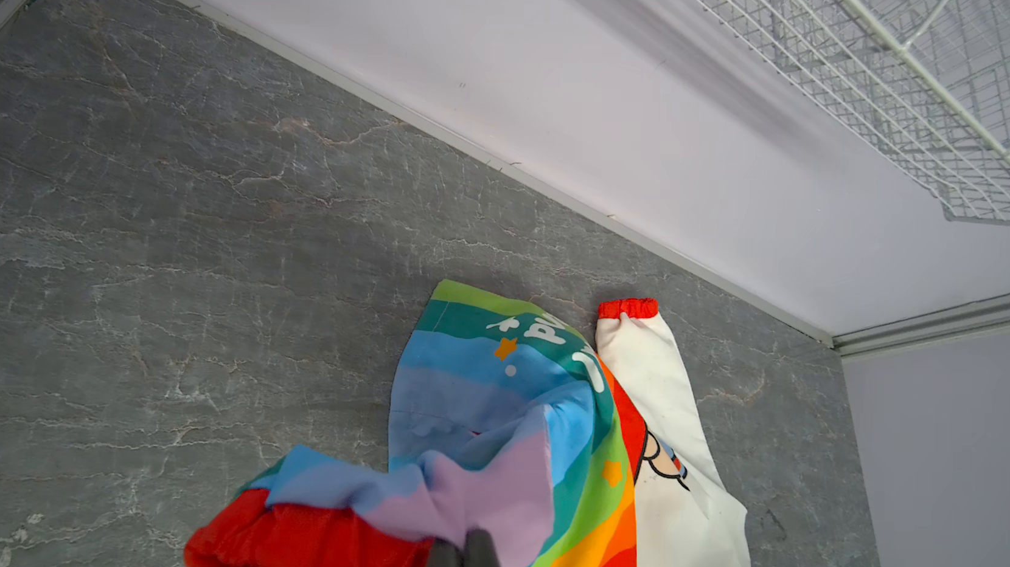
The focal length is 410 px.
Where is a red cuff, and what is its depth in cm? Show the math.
Position in the image: (638, 306)
Edges: (599, 308), (658, 308)
Span in pixels = 658 - 599 = 59 px
Real span ≈ 7.2 cm
Distance from the camera = focal length * real span / span in pixels = 410 * 7.2 / 59 = 50.0 cm
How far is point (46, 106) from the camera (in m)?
0.31
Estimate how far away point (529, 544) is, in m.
0.10
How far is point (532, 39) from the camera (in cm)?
39.3
